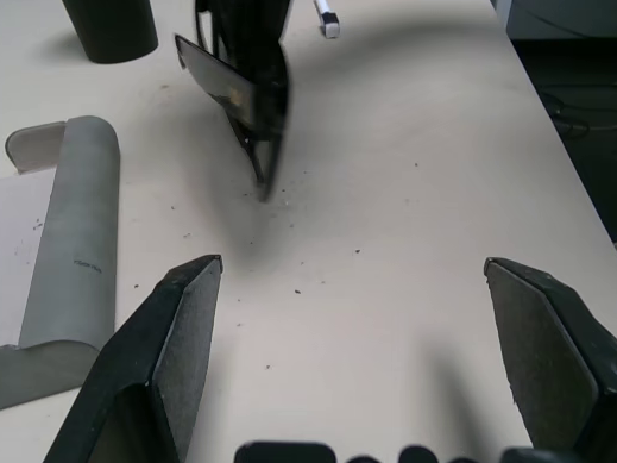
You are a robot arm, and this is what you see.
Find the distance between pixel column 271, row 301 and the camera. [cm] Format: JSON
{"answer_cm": 17}
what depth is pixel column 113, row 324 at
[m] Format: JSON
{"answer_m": 0.17}
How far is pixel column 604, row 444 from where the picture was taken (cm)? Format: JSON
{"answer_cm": 7}
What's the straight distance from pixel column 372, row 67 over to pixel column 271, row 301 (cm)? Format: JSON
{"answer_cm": 21}
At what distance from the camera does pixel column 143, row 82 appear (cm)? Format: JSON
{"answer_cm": 34}
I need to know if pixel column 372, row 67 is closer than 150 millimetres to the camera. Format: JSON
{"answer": false}
